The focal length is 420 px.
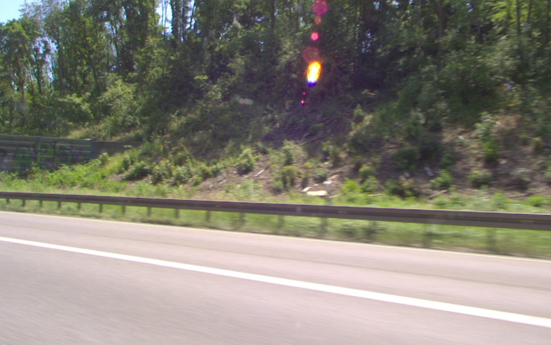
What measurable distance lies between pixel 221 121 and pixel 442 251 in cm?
3228

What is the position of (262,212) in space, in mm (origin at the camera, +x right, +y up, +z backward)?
(-354, -1063, -11677)

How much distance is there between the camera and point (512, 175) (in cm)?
1886

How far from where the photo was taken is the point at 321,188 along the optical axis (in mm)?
22078

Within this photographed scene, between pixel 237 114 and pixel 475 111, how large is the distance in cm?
2082

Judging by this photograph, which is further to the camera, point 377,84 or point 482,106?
point 377,84

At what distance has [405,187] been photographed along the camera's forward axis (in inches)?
740

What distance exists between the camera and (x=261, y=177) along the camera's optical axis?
82.4 feet

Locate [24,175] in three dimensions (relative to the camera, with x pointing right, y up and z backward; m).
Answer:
(-20.06, -0.28, -34.52)

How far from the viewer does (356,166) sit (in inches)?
912

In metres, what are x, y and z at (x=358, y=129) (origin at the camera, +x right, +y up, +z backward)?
(5.83, 2.92, -29.55)

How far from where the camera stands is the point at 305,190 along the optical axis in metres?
22.0

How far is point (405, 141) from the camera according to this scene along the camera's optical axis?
84.0 ft

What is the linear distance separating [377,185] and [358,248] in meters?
12.5

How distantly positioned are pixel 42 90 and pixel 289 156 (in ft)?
222

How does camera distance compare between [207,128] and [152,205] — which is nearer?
[152,205]

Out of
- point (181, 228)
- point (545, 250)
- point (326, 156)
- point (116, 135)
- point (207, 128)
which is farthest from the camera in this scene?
point (116, 135)

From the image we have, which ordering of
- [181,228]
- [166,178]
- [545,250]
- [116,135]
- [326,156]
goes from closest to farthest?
[545,250], [181,228], [326,156], [166,178], [116,135]

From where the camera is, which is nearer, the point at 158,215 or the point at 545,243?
the point at 545,243

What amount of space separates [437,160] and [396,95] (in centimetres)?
1238

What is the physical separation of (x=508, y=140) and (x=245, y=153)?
15.2 metres

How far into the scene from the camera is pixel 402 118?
94.9 feet

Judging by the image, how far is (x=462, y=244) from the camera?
9.31 metres
